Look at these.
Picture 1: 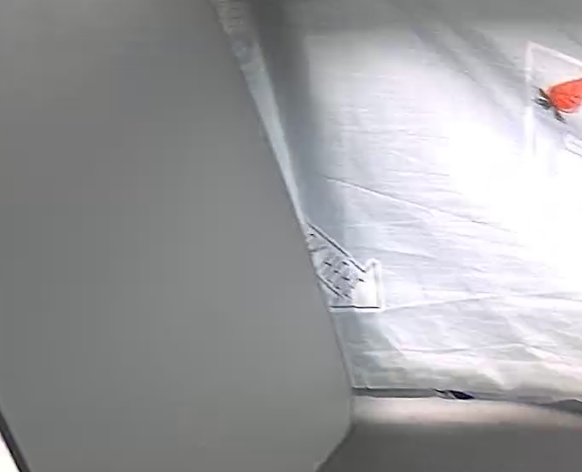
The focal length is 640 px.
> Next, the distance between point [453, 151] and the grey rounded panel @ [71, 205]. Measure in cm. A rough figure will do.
Around 39 cm.
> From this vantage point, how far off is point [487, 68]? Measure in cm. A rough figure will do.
Around 59 cm.
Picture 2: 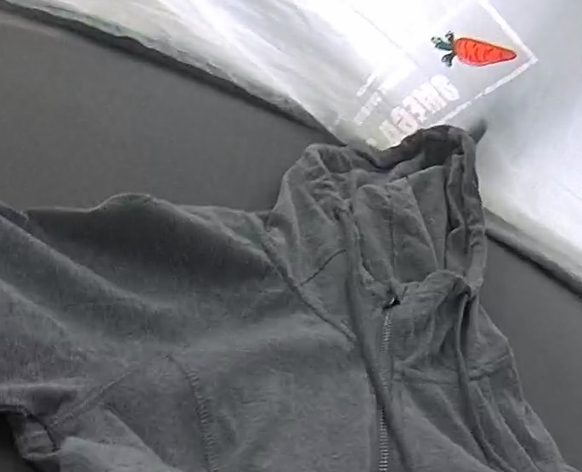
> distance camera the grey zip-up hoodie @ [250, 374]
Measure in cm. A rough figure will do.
Around 33 cm.
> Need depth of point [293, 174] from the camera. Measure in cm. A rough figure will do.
Around 51 cm.
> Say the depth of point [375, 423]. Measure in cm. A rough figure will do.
Around 36 cm.
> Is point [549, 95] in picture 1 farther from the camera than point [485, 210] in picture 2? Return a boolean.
False
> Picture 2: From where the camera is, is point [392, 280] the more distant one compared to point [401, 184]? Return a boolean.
False
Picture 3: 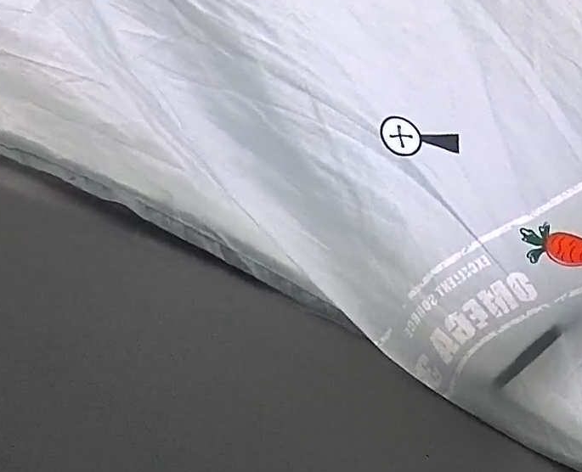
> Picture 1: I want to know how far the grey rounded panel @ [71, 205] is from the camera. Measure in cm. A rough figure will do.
Around 40 cm.
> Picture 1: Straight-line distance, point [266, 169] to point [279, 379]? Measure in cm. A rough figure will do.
Around 19 cm.
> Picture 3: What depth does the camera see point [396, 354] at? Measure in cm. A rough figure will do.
Around 48 cm.
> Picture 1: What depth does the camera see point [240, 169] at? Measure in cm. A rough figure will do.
Around 56 cm.
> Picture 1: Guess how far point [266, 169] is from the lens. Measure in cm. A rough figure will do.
Around 60 cm.
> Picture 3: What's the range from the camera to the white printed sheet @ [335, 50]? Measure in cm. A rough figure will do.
Around 38 cm.
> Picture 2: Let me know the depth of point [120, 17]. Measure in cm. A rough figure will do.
Around 58 cm.
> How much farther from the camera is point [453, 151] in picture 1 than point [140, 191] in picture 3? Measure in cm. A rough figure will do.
20 cm.
